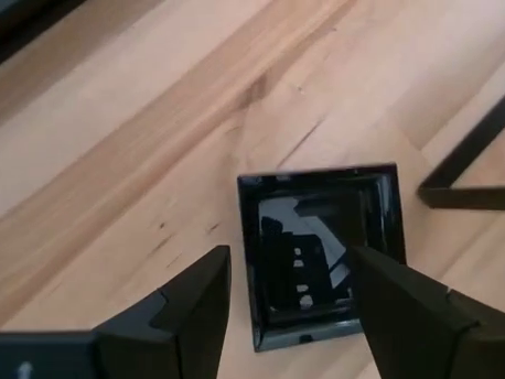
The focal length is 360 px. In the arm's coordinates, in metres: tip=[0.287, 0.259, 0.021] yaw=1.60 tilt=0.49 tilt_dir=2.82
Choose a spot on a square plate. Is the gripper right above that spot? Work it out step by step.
Square plate: pixel (320, 210)
Where the gripper would land: (274, 259)
Gap right in the image ≈ 0.019 m
Gap up in the image ≈ 0.018 m
Image right, in the arm's axes = (cos(yaw), sin(yaw)) = (cos(1.60), sin(1.60)) = (-0.029, 1.000)
Image up, in the arm's axes = (-sin(yaw), cos(yaw)) = (-1.000, -0.029)
Move = gap right · image right + gap up · image up = 0.019 · (-0.029, 1.000) + 0.018 · (-1.000, -0.029) = (-0.019, 0.018) m
New position = tip + move = (0.287, 0.259) + (-0.019, 0.018) = (0.268, 0.277) m
Length of the move = √((-0.019)² + 0.018²) = 0.026 m
Lined up (within 0.02 m)? 0.026 ≥ 0.02, so no
